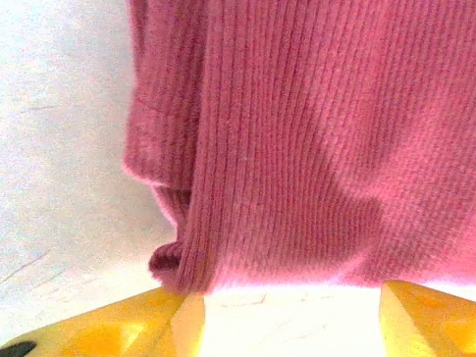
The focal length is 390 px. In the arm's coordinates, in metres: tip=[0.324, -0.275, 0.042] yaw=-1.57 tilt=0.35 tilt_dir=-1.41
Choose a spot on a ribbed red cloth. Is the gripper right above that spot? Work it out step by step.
Ribbed red cloth: at (371, 95)
Where the gripper would land: (287, 291)
Error right in the image ~ 0.022 m
Error up in the image ~ 0.047 m
Image right, in the arm's axes = (cos(yaw), sin(yaw)) = (cos(-1.57), sin(-1.57)) = (0.001, -1.000)
Image up, in the arm's axes = (-sin(yaw), cos(yaw)) = (1.000, 0.001)
Move = error right * image right + error up * image up = 0.022 * (0.001, -1.000) + 0.047 * (1.000, 0.001) = (0.047, -0.022) m
New position = tip + move = (0.324, -0.275) + (0.047, -0.022) = (0.371, -0.297) m
Distance to move = sqrt(0.047**2 + (-0.022)**2) = 0.052 m
Lined up (within 0.02 m)? 0.052 >= 0.02, so no
